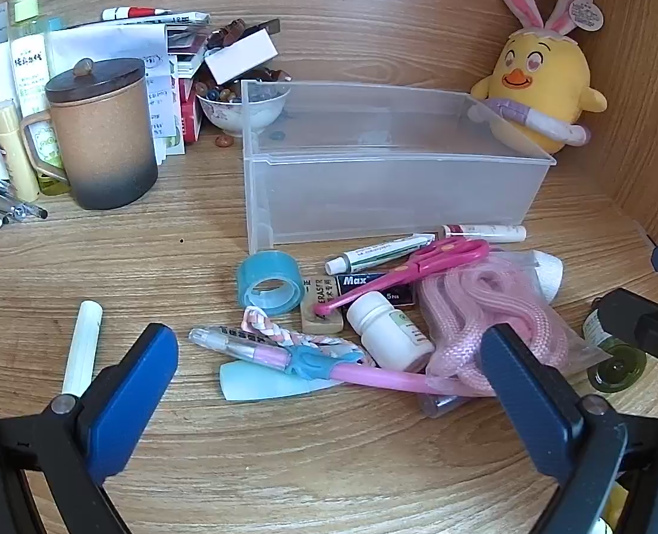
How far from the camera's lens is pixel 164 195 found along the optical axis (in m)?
0.30

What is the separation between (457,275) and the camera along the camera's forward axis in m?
0.22

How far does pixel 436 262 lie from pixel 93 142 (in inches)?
10.36

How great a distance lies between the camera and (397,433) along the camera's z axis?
17.3 cm

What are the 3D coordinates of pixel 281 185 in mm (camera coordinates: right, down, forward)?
(-30, -50, 222)

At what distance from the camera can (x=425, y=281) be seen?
22.2 centimetres

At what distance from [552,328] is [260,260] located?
0.16 metres

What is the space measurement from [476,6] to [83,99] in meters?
0.49

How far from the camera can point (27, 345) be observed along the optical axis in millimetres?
172

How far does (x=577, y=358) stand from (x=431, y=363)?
7.7 centimetres

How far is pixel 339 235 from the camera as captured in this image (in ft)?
0.89

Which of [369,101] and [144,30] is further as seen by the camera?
[369,101]

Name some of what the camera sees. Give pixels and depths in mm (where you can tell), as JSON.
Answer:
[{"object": "white marker", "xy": [82, 344], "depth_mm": 170}, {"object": "yellow plush chick", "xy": [544, 94], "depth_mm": 346}, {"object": "clear plastic bin", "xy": [388, 172]}, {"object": "brown lidded mug", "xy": [103, 135], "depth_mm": 226}]

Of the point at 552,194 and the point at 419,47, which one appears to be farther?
the point at 419,47

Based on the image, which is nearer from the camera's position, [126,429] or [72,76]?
[126,429]

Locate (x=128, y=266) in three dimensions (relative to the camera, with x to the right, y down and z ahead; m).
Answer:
(-0.143, 0.003, 0.233)

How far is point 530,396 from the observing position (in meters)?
0.07

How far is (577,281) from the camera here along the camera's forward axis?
0.865ft
